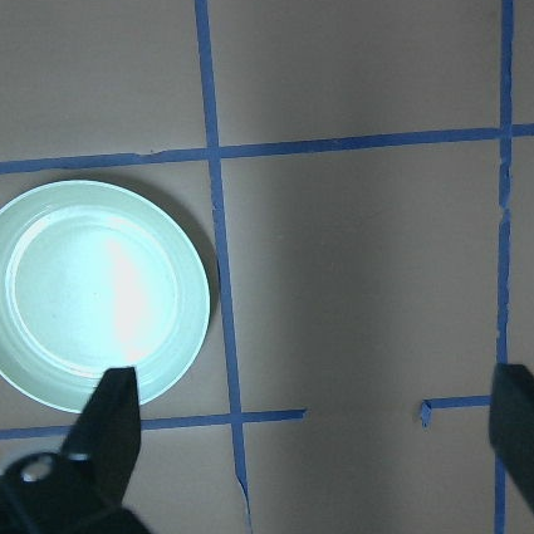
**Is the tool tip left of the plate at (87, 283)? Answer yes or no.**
No

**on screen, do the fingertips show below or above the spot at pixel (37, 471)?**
In the camera image, the fingertips are above the spot at pixel (37, 471).

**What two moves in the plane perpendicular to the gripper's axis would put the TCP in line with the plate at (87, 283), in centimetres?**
The gripper should go 17.3 centimetres left and 6.6 centimetres down.

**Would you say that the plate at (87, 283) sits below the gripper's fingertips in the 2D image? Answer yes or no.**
No.

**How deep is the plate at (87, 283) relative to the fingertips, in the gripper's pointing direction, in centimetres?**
About 32.2 centimetres along the axis.

